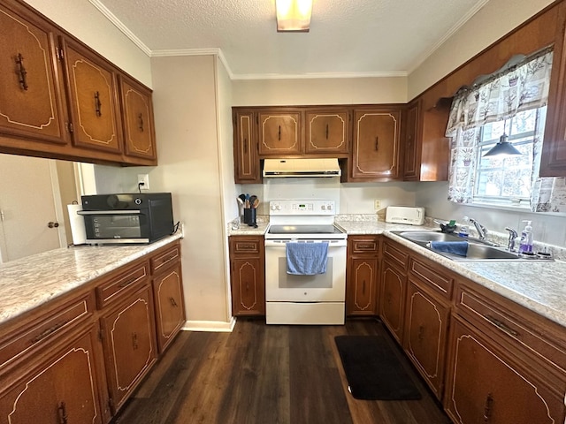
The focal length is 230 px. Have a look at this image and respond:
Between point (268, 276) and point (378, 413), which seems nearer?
point (378, 413)

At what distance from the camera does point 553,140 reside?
102 cm

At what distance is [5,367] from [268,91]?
8.60ft

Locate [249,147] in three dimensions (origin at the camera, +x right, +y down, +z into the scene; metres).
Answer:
(-0.36, -0.69, 2.48)

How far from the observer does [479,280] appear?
1046 millimetres

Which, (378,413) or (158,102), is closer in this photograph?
(378,413)

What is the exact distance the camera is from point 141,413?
4.58ft

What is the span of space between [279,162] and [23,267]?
2015 mm

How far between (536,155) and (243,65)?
2.35 meters

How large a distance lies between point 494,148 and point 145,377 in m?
2.95

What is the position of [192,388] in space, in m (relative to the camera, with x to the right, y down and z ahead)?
(-0.62, 1.20, 1.58)

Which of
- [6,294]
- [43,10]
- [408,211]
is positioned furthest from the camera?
[408,211]

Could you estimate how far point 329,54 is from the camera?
2.05 metres

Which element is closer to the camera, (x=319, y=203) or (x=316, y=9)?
(x=316, y=9)

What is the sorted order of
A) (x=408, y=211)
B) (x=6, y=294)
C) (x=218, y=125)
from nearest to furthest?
1. (x=6, y=294)
2. (x=218, y=125)
3. (x=408, y=211)

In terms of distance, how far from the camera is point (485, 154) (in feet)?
5.90

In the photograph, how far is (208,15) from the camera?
155 cm

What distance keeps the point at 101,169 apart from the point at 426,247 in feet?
8.71

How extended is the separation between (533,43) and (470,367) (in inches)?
66.1

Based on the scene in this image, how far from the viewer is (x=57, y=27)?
1192 millimetres

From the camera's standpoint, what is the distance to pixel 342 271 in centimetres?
221

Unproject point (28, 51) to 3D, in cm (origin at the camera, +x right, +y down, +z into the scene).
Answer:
(-117, -74, 106)

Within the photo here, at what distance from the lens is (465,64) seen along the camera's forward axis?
165 cm
